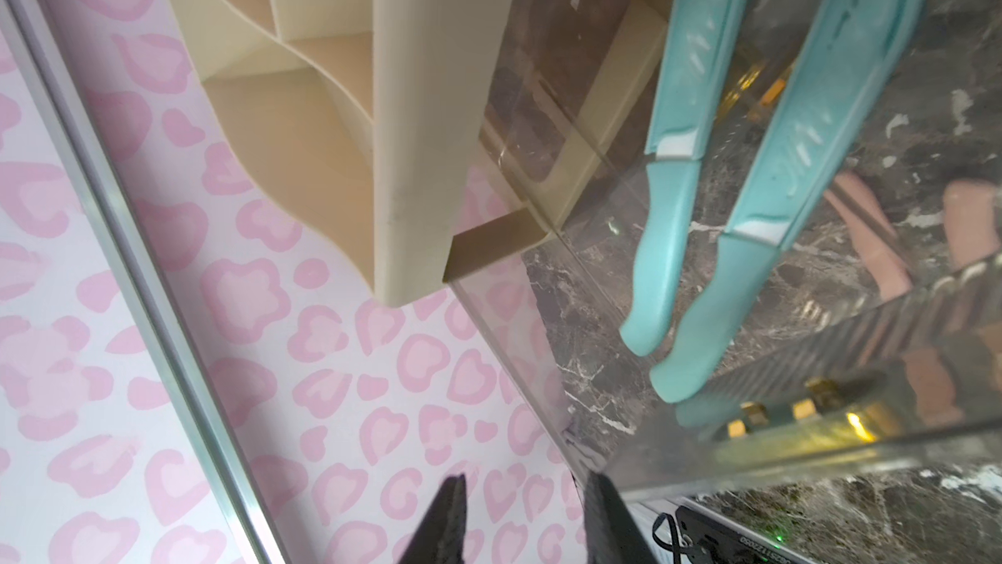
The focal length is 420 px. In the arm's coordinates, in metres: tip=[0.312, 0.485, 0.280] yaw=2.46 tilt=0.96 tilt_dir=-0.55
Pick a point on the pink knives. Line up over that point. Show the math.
Pink knives: at (966, 223)
Going straight down, the gripper lands at: (932, 200)
Offset right in the image ≈ 0.016 m
Offset up in the image ≈ -0.004 m
Image right, in the arm's axes = (cos(yaw), sin(yaw)) = (cos(2.46), sin(2.46)) = (-0.777, 0.630)
Image up, in the arm's axes = (-sin(yaw), cos(yaw)) = (-0.630, -0.777)
Move = offset right × image right + offset up × image up = 0.016 × (-0.777, 0.630) + (-0.004) × (-0.630, -0.777) = (-0.010, 0.013) m
Goal = tip + move = (0.312, 0.485) + (-0.010, 0.013) = (0.302, 0.498) m
Distance to move = √((-0.010)² + 0.013²) = 0.016 m
Lined up already (within 0.02 m)? 0.016 < 0.02, so yes
